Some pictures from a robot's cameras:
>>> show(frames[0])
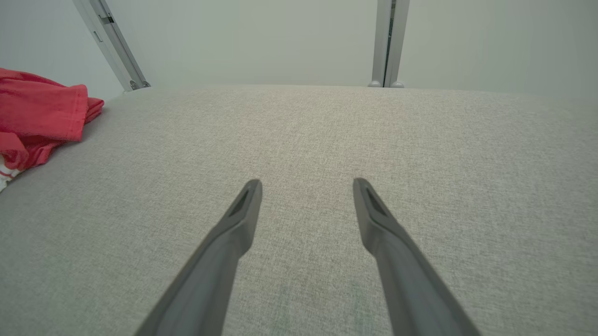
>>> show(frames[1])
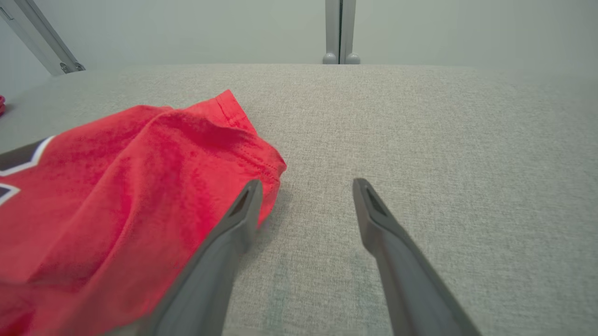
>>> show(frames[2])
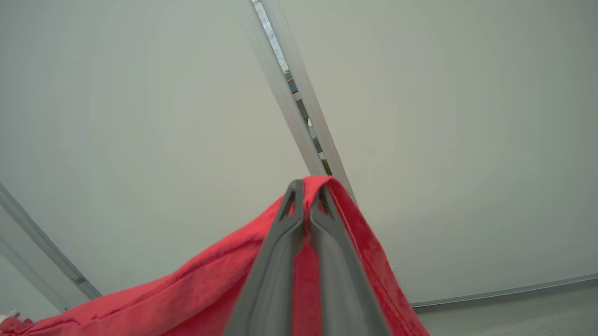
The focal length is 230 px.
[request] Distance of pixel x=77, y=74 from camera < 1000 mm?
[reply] Yes
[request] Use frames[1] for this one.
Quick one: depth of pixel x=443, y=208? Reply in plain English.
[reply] Pixel x=443, y=208 sits about 165 mm away.
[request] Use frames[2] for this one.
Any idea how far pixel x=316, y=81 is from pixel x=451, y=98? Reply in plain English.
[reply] I get 284 mm.
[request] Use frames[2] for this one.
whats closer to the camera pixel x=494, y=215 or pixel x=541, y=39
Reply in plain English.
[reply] Pixel x=541, y=39, by the look of it.
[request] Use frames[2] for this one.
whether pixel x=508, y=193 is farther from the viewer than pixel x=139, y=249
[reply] No
